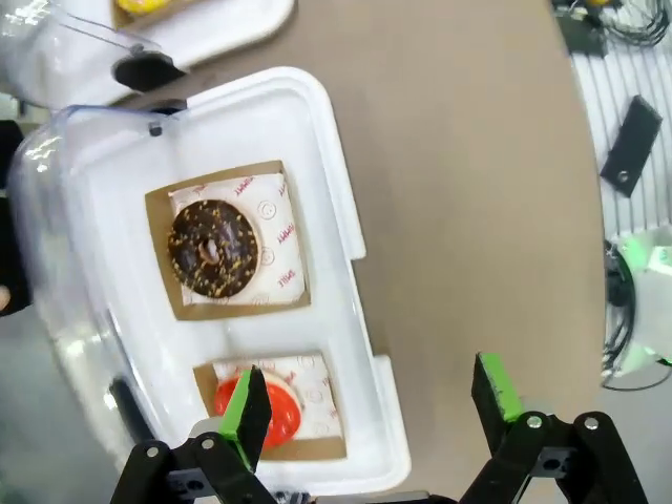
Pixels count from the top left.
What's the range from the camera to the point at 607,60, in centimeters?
From where the picture was taken, the point at 607,60 is about 39.9 centimeters away.

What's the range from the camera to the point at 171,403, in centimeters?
From where the picture was taken, the point at 171,403 is about 41.4 centimeters away.

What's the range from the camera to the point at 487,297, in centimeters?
From where the picture was taken, the point at 487,297 is about 35.0 centimeters away.

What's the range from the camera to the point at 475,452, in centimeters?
From where the picture was taken, the point at 475,452 is about 39.1 centimeters away.

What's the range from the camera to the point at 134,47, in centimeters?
From where the picture was taken, the point at 134,47 is about 27.7 centimeters away.

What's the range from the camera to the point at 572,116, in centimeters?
From where the picture was taken, the point at 572,116 is about 30.3 centimeters away.

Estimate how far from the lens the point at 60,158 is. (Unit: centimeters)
As far as I can tell, the point at 60,158 is 18.6 centimeters from the camera.

